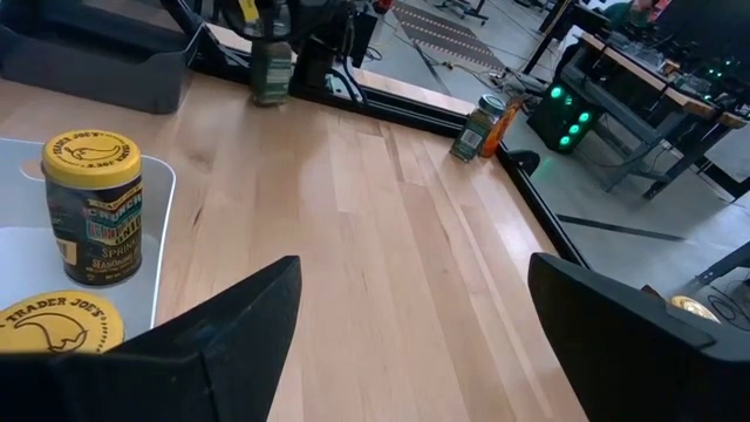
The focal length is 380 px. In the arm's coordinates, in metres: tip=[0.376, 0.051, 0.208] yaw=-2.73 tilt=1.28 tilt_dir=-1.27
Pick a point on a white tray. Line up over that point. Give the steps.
White tray: pixel (32, 271)
Where the gripper would land: below the picture
Gap right in the picture ≈ -0.201 m
Gap up in the picture ≈ 0.113 m
Picture right, in the arm's axes = (cos(yaw), sin(yaw)) = (cos(-2.73), sin(-2.73)) = (-0.916, -0.400)
Picture up, in the arm's axes = (-sin(yaw), cos(yaw)) = (0.400, -0.916)
Move = gap right * picture right + gap up * picture up = -0.201 * (-0.916, -0.400) + 0.113 * (0.400, -0.916) = (0.229, -0.023) m
Goal = tip + move = (0.376, 0.051) + (0.229, -0.023) = (0.605, 0.028) m
Distance to move = sqrt(0.229^2 + (-0.023)^2) = 0.230 m
Lined up to begin with (within 0.02 m)? 0.230 >= 0.02, so no
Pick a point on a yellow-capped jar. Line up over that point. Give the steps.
Yellow-capped jar: pixel (89, 157)
Where the gripper would land: below the picture
Gap right in the picture ≈ -0.158 m
Gap up in the picture ≈ 0.123 m
Picture right, in the arm's axes = (cos(yaw), sin(yaw)) = (cos(-2.73), sin(-2.73)) = (-0.916, -0.400)
Picture up, in the arm's axes = (-sin(yaw), cos(yaw)) = (0.400, -0.916)
Move = gap right * picture right + gap up * picture up = -0.158 * (-0.916, -0.400) + 0.123 * (0.400, -0.916) = (0.194, -0.049) m
Goal = tip + move = (0.376, 0.051) + (0.194, -0.049) = (0.570, 0.002) m
Distance to move = sqrt(0.194^2 + (-0.049)^2) = 0.200 m
Lined up to begin with (within 0.02 m)? 0.200 >= 0.02, so no
